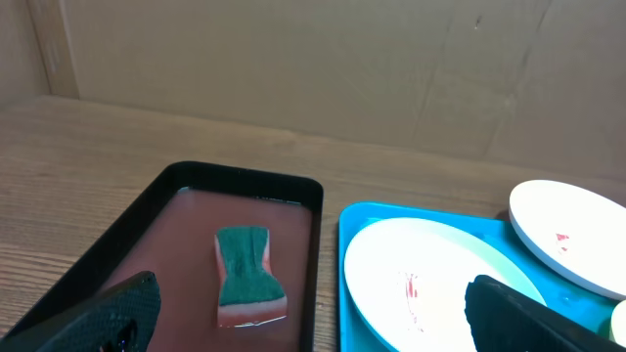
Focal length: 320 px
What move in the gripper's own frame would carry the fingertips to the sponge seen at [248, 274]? left: 5.5 cm / down: 12.2 cm / forward: 13.6 cm
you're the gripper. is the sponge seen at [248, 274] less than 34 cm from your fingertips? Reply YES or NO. YES
